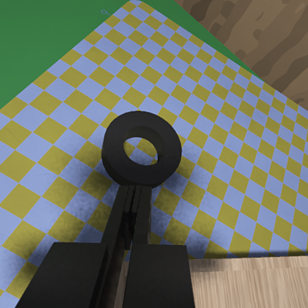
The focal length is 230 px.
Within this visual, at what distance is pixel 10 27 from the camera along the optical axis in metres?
0.196

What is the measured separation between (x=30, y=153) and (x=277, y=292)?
20.7 cm

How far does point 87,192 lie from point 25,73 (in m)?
0.110

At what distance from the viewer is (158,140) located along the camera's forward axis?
18.0 centimetres

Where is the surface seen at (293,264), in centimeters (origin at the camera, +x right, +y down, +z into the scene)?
(10.4, 8.3, 16.7)

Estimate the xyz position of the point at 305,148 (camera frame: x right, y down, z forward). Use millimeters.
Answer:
(166, -6, 245)

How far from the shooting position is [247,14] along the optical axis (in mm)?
425

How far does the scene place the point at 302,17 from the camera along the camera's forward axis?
1.227ft

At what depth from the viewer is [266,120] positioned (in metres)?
0.245

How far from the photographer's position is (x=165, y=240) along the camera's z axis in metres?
0.163

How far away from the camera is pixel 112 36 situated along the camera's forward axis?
227mm

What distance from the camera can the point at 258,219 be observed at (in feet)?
0.630

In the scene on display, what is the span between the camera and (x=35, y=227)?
143 mm

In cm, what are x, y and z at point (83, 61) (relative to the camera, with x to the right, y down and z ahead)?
(-6.4, -8.3, 20.4)

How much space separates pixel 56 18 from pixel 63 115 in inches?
4.22
